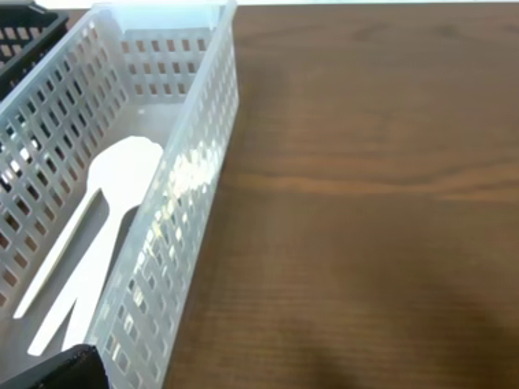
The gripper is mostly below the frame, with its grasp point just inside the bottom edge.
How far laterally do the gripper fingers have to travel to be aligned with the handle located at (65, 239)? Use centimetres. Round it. left 16 centimetres
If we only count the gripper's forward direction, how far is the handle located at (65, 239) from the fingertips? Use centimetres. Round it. 19 centimetres
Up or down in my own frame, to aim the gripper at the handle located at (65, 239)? down
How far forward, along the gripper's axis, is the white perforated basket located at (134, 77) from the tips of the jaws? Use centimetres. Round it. 34 centimetres
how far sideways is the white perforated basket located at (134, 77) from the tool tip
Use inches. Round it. left 6 inches
